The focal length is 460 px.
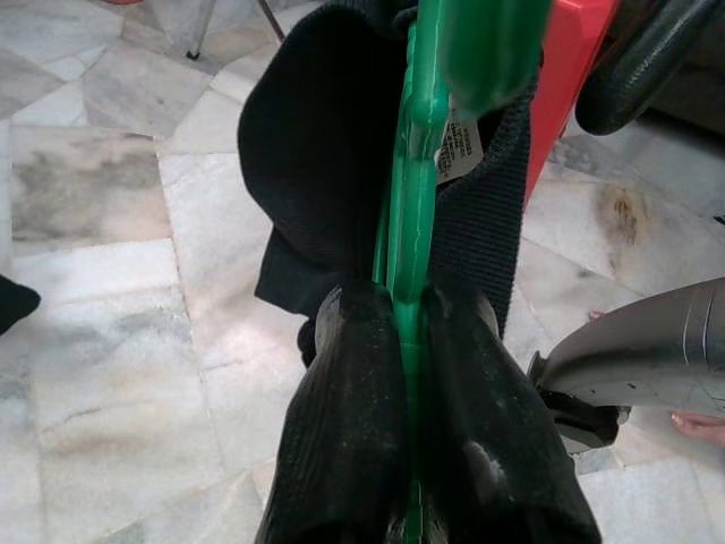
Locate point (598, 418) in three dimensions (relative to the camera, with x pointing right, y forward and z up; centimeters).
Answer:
(21.8, 42.8, -14.0)

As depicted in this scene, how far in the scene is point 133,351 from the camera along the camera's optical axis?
825mm

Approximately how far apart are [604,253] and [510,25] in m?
1.027

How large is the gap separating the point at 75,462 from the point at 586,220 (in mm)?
1088

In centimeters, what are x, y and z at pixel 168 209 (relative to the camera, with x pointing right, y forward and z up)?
(-42.0, 96.4, 12.9)

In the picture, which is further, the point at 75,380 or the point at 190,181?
the point at 190,181

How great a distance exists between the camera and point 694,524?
749 millimetres

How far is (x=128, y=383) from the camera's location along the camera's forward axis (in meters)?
0.799

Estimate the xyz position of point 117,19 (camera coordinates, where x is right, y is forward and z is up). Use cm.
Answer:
(-68.0, 124.0, 68.2)

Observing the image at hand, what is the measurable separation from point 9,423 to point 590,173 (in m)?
1.269

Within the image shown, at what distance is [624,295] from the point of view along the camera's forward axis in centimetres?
93.7

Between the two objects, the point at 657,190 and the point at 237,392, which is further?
the point at 657,190

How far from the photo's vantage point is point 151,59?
3.845ft

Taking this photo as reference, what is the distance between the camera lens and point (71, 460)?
74.1 cm

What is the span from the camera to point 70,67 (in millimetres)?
1149

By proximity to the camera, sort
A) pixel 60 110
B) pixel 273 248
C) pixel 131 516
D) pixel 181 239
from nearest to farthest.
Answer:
pixel 273 248, pixel 131 516, pixel 181 239, pixel 60 110

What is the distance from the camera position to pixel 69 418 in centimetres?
77.0

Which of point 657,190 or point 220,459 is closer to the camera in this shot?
point 220,459

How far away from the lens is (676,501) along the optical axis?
762 millimetres

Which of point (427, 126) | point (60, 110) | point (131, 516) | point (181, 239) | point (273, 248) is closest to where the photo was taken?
point (427, 126)

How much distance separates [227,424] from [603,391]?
60.3 cm

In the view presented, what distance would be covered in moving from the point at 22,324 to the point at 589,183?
122.1cm

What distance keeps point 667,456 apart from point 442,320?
3.080ft
